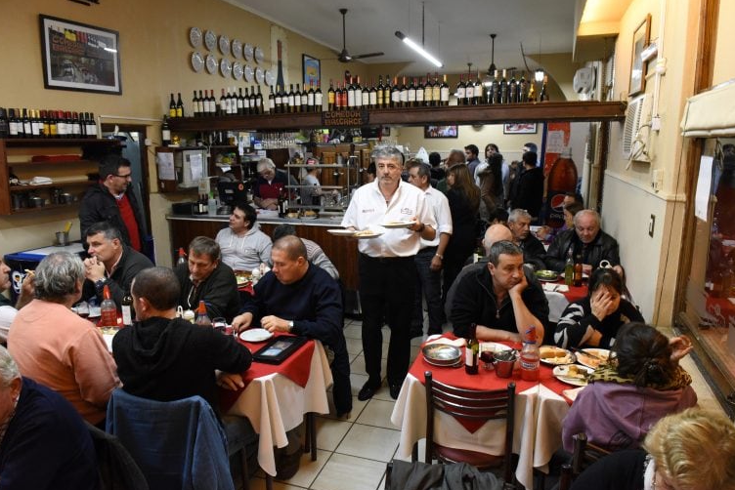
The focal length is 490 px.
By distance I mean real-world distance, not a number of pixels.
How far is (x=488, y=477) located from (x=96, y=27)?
6.30 metres

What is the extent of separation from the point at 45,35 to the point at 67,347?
4369mm

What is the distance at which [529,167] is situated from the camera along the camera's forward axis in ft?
26.4

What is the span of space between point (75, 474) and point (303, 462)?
1.79 meters

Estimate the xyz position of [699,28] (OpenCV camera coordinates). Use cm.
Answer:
(190, -124, 283)

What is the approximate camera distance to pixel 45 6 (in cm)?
516

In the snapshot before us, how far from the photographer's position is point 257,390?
103 inches

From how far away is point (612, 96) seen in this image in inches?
257

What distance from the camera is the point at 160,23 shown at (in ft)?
22.1

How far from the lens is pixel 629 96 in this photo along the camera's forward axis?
193 inches

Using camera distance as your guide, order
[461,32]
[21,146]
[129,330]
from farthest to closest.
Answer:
[461,32] > [21,146] > [129,330]

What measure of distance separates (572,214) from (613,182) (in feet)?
2.13

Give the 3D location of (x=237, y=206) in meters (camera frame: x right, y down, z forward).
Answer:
(-1.26, -0.38, 4.81)

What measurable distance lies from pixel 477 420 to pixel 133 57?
617cm

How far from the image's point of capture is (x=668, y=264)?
3094 mm

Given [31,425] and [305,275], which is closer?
[31,425]

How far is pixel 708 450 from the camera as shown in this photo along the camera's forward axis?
136 cm

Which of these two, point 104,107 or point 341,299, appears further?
point 104,107

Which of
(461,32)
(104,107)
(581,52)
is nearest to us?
(104,107)

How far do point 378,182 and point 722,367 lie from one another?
258 cm

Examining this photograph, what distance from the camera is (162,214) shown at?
6875 mm

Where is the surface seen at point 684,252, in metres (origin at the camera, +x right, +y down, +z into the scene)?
(1.93, 0.04, 3.00)

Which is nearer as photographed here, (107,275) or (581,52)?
(107,275)
